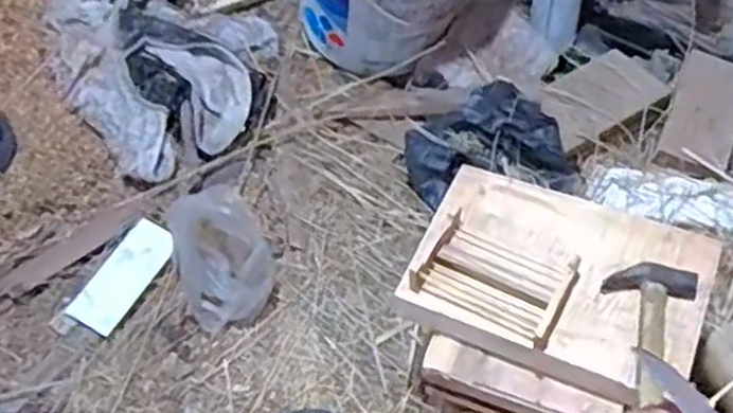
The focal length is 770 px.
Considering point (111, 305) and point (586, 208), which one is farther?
point (111, 305)

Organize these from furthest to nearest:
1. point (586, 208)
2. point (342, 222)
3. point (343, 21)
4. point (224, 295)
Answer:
point (343, 21)
point (342, 222)
point (224, 295)
point (586, 208)

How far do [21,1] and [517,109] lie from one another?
80.7cm

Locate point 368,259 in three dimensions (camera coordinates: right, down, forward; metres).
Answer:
(0.002, 0.071, 1.025)

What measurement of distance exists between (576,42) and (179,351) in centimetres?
78.6

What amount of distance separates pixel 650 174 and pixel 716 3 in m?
0.331

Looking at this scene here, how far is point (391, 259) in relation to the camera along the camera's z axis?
1.025m

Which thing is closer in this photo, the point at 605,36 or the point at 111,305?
the point at 111,305

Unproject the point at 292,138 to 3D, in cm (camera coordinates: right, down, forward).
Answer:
(-10.9, -10.1, 114.0)

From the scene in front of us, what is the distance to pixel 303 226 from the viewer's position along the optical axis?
3.457ft

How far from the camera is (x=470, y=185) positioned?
0.874 metres

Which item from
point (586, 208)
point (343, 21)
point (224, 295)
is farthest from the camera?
point (343, 21)

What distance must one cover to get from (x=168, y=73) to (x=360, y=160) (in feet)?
1.026

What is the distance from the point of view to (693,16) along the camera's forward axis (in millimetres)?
1225

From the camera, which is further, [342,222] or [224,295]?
[342,222]

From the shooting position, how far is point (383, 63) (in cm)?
121.9

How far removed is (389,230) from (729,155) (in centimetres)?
51.1

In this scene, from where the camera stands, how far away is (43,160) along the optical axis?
1.097m

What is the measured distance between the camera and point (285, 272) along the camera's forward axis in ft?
3.335

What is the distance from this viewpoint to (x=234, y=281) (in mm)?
954

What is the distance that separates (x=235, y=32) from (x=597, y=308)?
728 millimetres

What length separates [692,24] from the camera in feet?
4.013

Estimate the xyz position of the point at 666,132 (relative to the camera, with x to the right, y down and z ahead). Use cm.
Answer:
(44.8, -11.0, 115.3)
